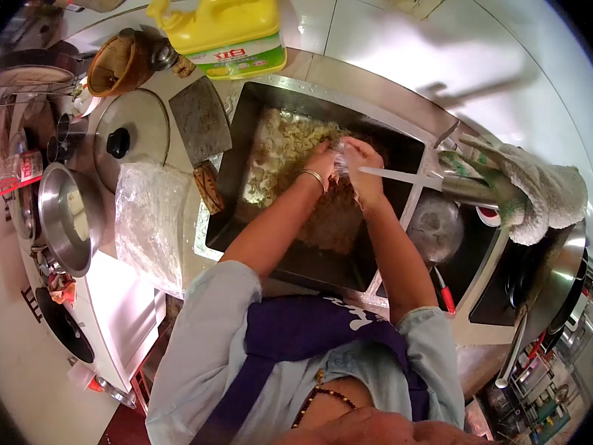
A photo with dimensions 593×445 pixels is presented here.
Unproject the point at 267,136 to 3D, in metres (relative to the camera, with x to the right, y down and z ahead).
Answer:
(-0.075, -0.229, 0.573)

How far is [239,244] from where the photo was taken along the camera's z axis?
326mm

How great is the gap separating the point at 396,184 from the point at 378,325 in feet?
0.972

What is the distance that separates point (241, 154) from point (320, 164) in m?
0.268

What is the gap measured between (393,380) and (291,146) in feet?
1.780

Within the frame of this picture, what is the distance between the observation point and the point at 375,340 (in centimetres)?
25.3

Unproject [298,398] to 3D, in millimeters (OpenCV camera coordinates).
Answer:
(4, 160, 163)

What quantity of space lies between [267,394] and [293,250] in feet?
1.517

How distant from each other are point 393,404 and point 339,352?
0.095m

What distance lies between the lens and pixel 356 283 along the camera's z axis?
519 millimetres

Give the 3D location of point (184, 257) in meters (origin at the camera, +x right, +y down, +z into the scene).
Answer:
(-0.263, 0.080, 0.488)

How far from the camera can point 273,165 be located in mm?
596

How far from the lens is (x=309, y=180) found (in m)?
0.408

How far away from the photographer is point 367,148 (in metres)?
0.390

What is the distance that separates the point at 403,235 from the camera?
35.4 centimetres

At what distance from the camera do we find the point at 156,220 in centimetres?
44.9

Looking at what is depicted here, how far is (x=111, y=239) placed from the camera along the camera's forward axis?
1.600ft
